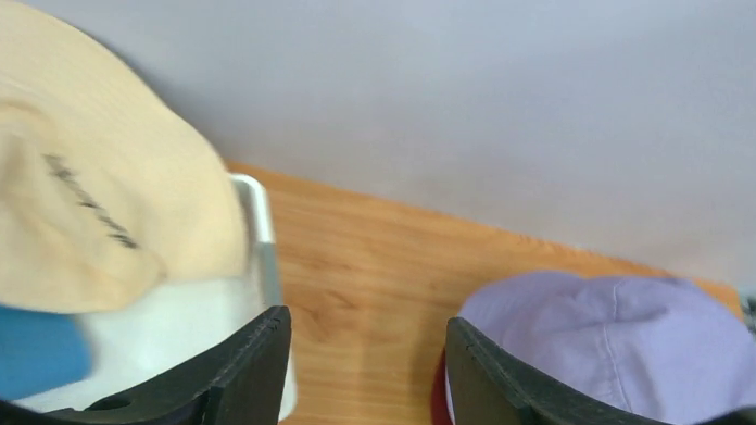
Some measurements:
For someone behind the camera facing the same way, is the beige hat at column 42, row 186 on their right-hand side?
Answer:
No.
If this photo were flipped top-to-bottom, on which side would the beige hat at column 42, row 186 appear, left or right?
Answer:
Left.
